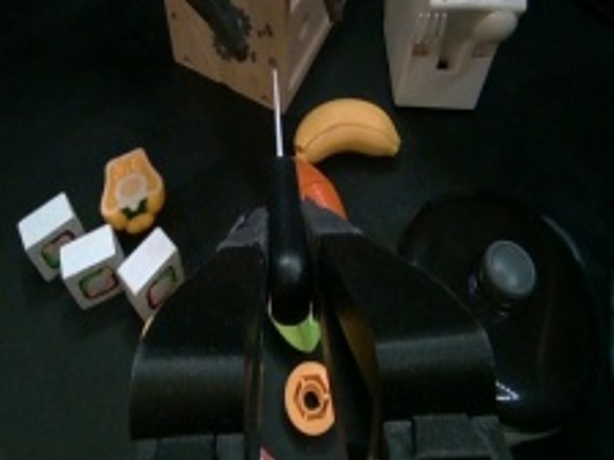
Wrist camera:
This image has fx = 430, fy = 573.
Input: Give me a length estimate for the banana located at (344,124). Roughly is fine. Say it as you would aloud.
Output: Eight centimetres
Input: Which one is more distant from the lens: the banana located at (344,124) or the white knife block?
Output: The banana
